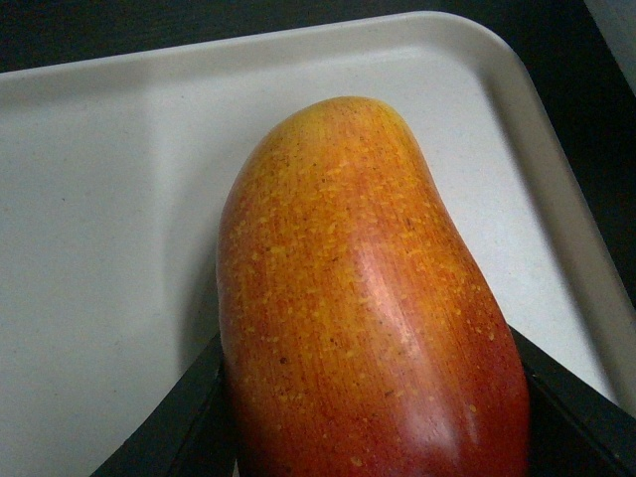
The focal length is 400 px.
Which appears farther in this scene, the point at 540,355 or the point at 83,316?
the point at 83,316

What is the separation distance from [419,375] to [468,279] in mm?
21

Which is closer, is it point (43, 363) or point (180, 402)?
point (180, 402)

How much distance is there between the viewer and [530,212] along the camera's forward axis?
12.9cm

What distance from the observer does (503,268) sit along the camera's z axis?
12.3 centimetres

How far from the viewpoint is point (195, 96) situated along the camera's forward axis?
0.443 feet

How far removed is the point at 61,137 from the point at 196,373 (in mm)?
100

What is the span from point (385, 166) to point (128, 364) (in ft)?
0.294

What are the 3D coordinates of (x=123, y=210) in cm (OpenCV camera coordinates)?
(-6.3, -1.2, 12.3)

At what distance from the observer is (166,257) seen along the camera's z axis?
0.120m

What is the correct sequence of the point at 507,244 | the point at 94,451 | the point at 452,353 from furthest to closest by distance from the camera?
1. the point at 507,244
2. the point at 94,451
3. the point at 452,353

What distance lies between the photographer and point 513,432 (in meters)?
0.066

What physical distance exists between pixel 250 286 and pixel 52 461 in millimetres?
85

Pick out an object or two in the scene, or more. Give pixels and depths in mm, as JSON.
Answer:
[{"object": "dark red mango", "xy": [368, 308], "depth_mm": 63}]

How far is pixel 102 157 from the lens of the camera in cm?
12.8

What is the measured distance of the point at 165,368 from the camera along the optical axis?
11.1cm

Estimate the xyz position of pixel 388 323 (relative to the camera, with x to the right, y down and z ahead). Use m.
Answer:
(0.009, 0.012, 0.062)

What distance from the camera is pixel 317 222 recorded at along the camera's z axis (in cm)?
6.8
